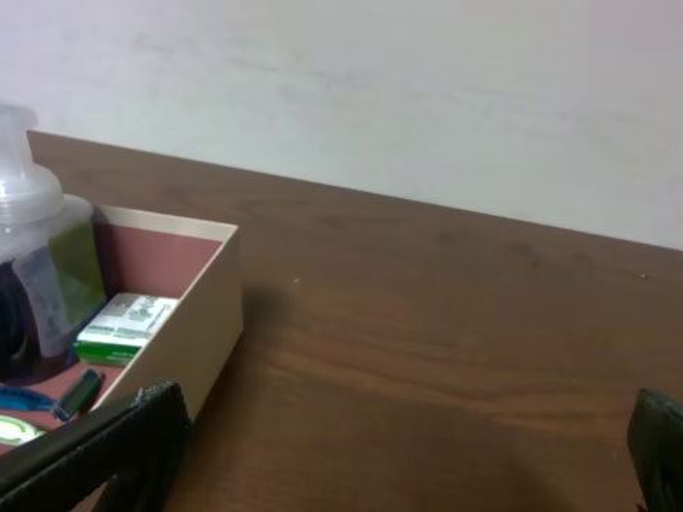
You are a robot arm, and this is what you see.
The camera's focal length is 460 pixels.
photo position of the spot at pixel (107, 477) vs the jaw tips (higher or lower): Lower
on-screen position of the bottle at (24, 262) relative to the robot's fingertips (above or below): Above
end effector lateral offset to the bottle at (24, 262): Left: 20.8 cm
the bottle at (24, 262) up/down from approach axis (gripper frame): Down: 3.8 cm
